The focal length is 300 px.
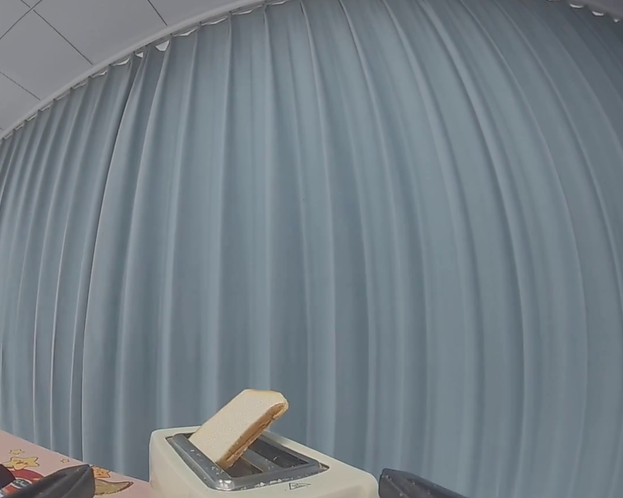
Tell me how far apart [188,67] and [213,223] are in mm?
992

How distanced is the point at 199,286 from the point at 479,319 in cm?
93.5

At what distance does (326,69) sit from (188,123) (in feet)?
2.096

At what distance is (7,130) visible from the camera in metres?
1.810

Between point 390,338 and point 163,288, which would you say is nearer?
point 390,338

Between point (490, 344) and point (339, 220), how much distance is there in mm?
608

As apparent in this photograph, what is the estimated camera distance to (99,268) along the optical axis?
3.577ft

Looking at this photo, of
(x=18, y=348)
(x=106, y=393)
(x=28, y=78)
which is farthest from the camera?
(x=28, y=78)

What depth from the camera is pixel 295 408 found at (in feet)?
2.804

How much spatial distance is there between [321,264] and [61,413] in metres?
1.322

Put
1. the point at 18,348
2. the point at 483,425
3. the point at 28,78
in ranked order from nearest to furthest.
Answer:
the point at 483,425 < the point at 18,348 < the point at 28,78

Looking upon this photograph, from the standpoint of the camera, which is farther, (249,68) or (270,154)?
(249,68)

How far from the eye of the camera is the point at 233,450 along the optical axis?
0.198 meters

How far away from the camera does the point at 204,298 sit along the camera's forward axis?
101.0cm

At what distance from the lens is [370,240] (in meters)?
1.021

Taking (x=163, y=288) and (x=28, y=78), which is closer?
(x=163, y=288)

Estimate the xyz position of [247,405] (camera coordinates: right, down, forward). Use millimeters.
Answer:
(-58, 150, 260)

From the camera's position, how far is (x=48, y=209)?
135.3 cm

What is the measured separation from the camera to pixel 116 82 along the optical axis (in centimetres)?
160.0

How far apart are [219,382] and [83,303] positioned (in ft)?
2.460

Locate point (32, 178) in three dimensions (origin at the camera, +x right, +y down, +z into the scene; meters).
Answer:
(-1.779, -0.596, 1.487)

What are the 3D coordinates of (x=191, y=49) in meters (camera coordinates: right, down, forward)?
(-0.587, -1.151, 1.499)

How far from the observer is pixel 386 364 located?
882mm
